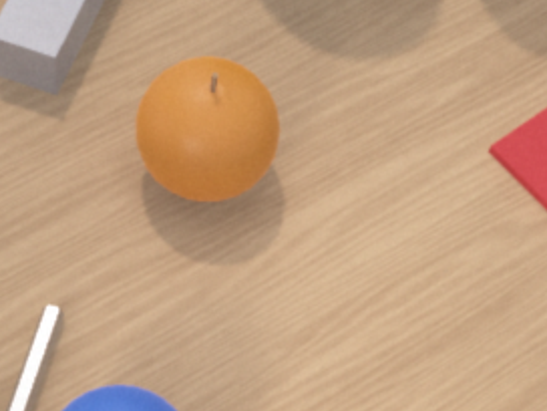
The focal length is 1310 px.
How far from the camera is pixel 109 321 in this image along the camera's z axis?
54.0 cm

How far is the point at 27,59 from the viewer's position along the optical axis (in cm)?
57.9

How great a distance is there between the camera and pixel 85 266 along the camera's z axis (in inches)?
21.73

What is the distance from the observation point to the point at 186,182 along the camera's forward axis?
0.54 meters
